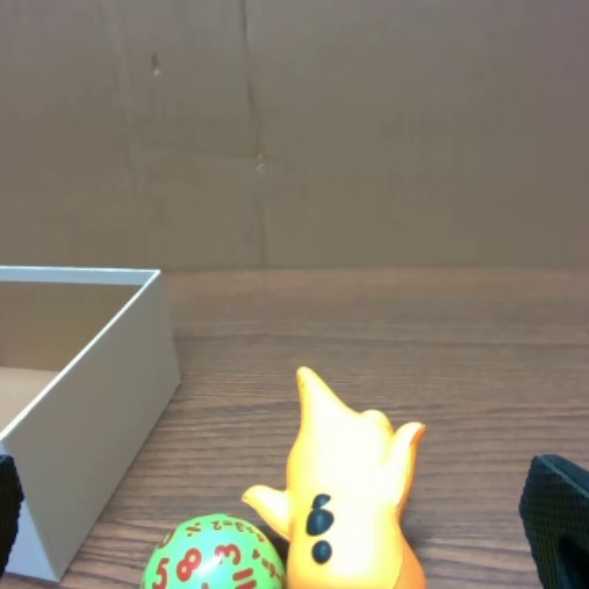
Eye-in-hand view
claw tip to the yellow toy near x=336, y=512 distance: 15.9 centimeters
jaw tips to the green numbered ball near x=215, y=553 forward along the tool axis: 8.3 centimeters
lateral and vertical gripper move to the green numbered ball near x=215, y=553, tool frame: 2.1 centimeters left; 11.9 centimeters down
